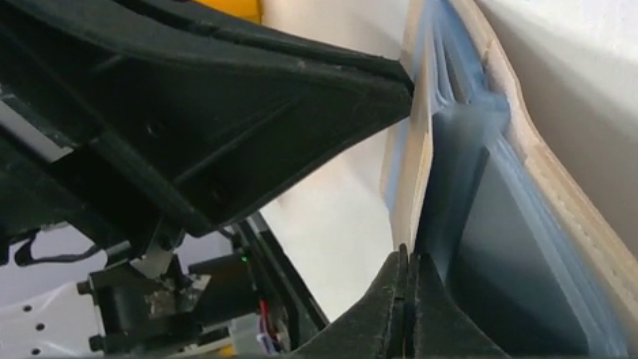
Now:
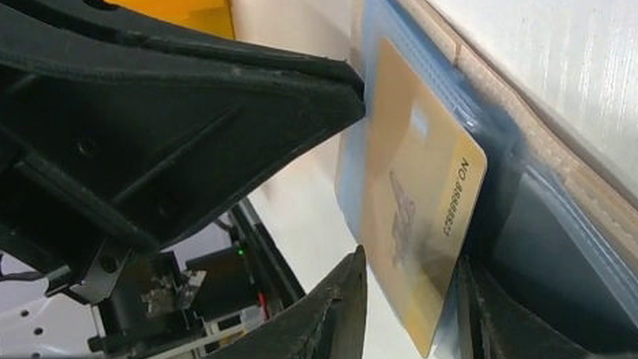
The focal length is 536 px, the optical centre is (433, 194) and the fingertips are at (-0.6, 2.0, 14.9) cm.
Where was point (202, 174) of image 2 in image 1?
[257, 161]
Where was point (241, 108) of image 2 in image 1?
[301, 99]
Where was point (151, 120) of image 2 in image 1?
[221, 108]
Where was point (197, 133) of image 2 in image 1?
[262, 123]
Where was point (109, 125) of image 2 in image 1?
[180, 111]
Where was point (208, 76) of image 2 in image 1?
[277, 67]
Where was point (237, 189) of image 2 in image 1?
[287, 177]
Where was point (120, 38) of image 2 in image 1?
[193, 28]
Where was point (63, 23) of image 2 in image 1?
[143, 11]
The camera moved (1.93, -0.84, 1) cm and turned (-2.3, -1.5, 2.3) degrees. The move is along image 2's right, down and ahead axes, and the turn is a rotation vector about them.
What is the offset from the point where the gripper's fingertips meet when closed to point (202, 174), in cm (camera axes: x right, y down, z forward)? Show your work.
In image 1: (257, 161)
Lens distortion: small
With the camera's turn undone = (257, 161) rotated by (2.3, 1.5, -2.3) degrees = (270, 146)
Parallax in x = 270 − 202 = 68 px
Pixels from centre = 270 − 433 = -163 px
Depth = (focal length × move right − pixels from centre × move ahead) ÷ parallax = (536 × 1.93 − (-163) × 1) ÷ 68 = (1034.48 − (-163)) ÷ 68 = 1197.48 ÷ 68 = 17.6 cm
Right of the camera = (x − centre x) × depth ÷ focal length = (202 − 433) × 17.6 ÷ 536 = -7.6 cm
Down from the camera = (y − centre y) × depth ÷ focal length = (174 − 194) × 17.6 ÷ 536 = -0.7 cm
Offset = (right, down, depth) − fingertips = (-7.6, -0.7, 17.6) − (-0.6, 2.0, 14.9) = (-7.0, -2.7, 2.7) cm
Between the fingers? no
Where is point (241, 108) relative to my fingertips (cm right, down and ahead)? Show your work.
In image 1: (301, 99)
Lens distortion: small
With the camera's turn undone = (301, 99) rotated by (2.3, 1.5, -2.3) degrees = (311, 82)
Parallax in x = 311 − 241 = 70 px
Pixels from centre = 311 − 433 = -122 px
Depth = (focal length × move right − pixels from centre × move ahead) ÷ parallax = (536 × 1.93 − (-122) × 1) ÷ 70 = (1034.48 − (-122)) ÷ 70 = 1156.48 ÷ 70 = 16.5 cm
Right of the camera = (x − centre x) × depth ÷ focal length = (241 − 433) × 16.5 ÷ 536 = -5.9 cm
Down from the camera = (y − centre y) × depth ÷ focal length = (108 − 194) × 16.5 ÷ 536 = -2.6 cm
Offset = (right, down, depth) − fingertips = (-5.9, -2.6, 16.5) − (-0.6, 2.0, 14.9) = (-5.3, -4.6, 1.6) cm
Between the fingers? no
